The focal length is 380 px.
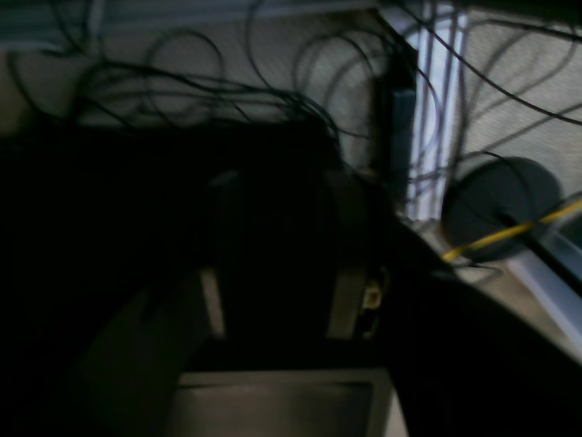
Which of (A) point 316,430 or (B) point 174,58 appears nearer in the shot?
(A) point 316,430

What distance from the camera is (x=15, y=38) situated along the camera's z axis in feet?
1.791

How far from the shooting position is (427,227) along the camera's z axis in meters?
0.718

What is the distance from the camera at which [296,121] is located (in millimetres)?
635

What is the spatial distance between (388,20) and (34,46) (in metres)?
0.516

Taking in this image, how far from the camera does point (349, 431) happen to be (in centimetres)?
27.7

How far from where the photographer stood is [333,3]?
1.731 ft

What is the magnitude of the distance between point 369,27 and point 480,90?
223 millimetres

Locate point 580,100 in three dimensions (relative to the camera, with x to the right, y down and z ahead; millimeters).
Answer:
(492, -201, 648)

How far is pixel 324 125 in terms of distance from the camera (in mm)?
633

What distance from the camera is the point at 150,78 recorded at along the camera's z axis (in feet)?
1.981

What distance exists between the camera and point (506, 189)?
702 mm

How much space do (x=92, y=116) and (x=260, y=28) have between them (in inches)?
12.27

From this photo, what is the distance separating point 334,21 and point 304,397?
513 millimetres

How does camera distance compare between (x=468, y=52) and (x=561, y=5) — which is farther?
(x=468, y=52)

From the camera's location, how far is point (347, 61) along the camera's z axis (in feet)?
1.944

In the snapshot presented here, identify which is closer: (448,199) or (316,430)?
(316,430)

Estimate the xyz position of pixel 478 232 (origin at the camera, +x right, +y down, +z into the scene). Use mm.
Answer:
(364, 28, 743)

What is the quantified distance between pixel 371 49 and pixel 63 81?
483mm

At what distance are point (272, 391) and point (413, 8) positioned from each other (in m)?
0.526

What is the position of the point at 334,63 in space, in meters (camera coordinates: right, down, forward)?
(0.067, -0.239, 0.594)
